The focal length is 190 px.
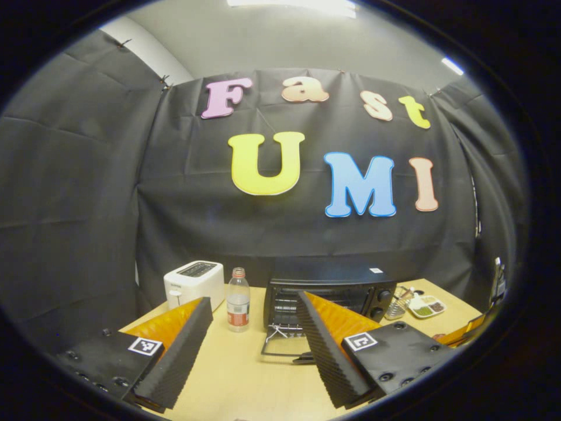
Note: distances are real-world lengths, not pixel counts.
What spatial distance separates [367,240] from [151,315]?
0.929 m

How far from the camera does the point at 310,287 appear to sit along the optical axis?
42.6cm

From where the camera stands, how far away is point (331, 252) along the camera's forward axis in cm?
79.8

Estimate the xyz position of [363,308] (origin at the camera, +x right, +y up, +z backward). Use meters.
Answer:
(0.254, -0.310, -0.430)

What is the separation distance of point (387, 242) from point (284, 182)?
590 mm

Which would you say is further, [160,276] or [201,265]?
[160,276]

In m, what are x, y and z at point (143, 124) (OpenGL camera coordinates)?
(-0.752, 0.576, -0.747)

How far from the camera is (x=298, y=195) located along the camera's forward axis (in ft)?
2.654

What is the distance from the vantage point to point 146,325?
70 mm

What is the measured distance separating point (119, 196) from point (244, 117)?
2.518 feet

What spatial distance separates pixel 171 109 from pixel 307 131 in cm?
84.8

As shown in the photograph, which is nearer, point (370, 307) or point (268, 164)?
point (370, 307)

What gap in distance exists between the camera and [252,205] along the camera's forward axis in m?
0.808

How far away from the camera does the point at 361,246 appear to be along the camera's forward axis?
792 millimetres

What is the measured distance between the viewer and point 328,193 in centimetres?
80.9

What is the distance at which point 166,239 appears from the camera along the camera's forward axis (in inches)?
31.85

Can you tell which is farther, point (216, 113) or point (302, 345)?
point (216, 113)
